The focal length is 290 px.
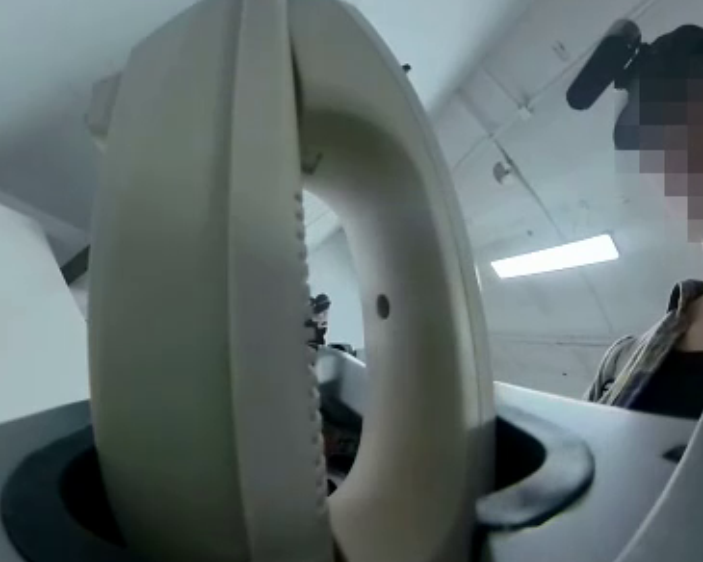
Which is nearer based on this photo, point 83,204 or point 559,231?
point 83,204

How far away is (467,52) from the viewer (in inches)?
49.49

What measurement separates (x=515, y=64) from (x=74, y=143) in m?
2.286

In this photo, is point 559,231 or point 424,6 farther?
point 559,231

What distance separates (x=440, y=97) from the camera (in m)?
1.735

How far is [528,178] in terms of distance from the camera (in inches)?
79.41

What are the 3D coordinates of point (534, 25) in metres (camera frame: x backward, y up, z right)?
(-1.223, 1.464, 1.152)

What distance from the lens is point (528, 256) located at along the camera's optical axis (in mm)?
2522

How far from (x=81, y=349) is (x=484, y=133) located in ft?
8.414

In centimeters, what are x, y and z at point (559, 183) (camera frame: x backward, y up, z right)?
(-185.9, 66.7, 154.3)

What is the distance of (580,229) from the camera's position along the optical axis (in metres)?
1.952

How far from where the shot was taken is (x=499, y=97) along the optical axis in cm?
172.6

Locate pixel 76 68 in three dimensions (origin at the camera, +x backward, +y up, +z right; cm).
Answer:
(-30.1, 37.5, -49.1)

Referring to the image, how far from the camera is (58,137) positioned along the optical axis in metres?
0.388

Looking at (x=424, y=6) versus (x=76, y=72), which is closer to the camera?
(x=76, y=72)

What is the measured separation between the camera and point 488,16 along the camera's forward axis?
0.970m

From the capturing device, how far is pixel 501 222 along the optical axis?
8.268ft

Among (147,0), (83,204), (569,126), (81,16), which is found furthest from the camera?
(569,126)

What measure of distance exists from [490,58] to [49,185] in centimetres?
239.7

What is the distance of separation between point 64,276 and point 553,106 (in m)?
2.445

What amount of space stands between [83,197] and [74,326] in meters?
0.491

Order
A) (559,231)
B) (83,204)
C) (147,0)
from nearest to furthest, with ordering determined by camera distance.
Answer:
(147,0) → (83,204) → (559,231)

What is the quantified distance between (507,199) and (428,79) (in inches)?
55.42
